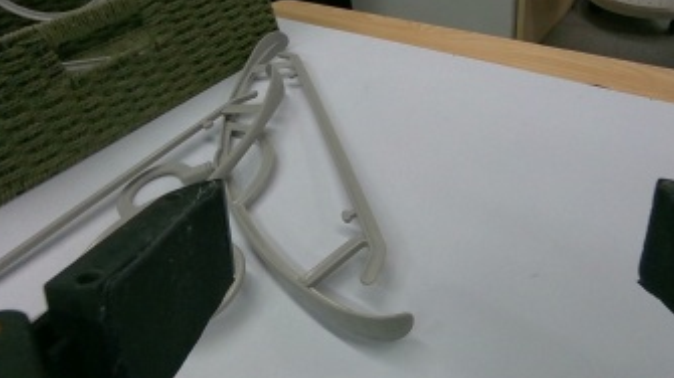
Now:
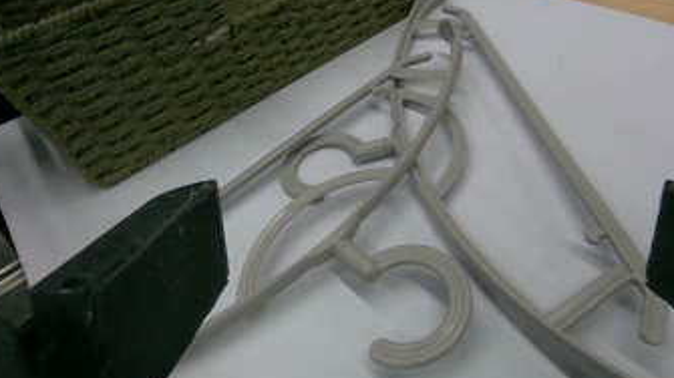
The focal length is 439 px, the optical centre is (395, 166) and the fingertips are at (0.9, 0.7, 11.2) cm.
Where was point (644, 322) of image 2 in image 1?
[364, 269]
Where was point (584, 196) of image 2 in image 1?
[352, 189]
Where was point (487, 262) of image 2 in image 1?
[268, 246]
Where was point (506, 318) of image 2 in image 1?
[280, 287]
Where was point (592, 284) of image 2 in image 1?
[338, 250]
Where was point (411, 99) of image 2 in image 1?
[238, 130]
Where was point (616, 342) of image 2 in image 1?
[357, 290]
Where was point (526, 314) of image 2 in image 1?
[286, 280]
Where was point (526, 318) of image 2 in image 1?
[288, 282]
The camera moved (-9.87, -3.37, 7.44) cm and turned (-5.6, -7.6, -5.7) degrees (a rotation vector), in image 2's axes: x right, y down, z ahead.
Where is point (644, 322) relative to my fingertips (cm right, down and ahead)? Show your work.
Same point in image 1: (364, 269)
Lens distortion: small
Corrected for the turn = (364, 269) rotated by (5.6, 7.6, 5.7) degrees = (415, 224)
Parallax in x = 415 - 644 = -229 px
Pixels from centre = 415 - 395 = 20 px
Depth = (focal length * move right - pixels from centre * move ahead) / parallax = (439 * (-9.87) - 20 * 7.44) / (-229) = (-4332.93 - 148.8) / (-229) = -4481.73 / (-229) = 19.6 cm
Right of the camera ~ 11.3 cm
Down from the camera ~ 7.1 cm
Offset = (right, down, depth) - fingertips = (11.3, 7.1, 19.6) - (0.9, 0.7, 11.2) = (10.4, 6.4, 8.4) cm
Is that point where the fingertips would close? no
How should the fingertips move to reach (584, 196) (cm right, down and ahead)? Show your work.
Same point in image 1: (352, 189)
Lens distortion: small
Corrected for the turn = (352, 189) rotated by (5.6, 7.6, 5.7) degrees = (410, 145)
Parallax in x = 410 - 584 = -174 px
Pixels from centre = 410 - 395 = 15 px
Depth = (focal length * move right - pixels from centre * move ahead) / parallax = (439 * (-9.87) - 15 * 7.44) / (-174) = (-4332.93 - 111.6) / (-174) = -4444.53 / (-174) = 25.5 cm
Right of the camera = (x - centre x) * depth / focal length = (584 - 395) * 25.5 / 439 = 11.0 cm
Down from the camera = (y - centre y) * depth / focal length = (196 - 166) * 25.5 / 439 = 1.7 cm
Offset = (right, down, depth) - fingertips = (11.0, 1.7, 25.5) - (0.9, 0.7, 11.2) = (10.1, 1.0, 14.3) cm
Is that point where the fingertips would close? no
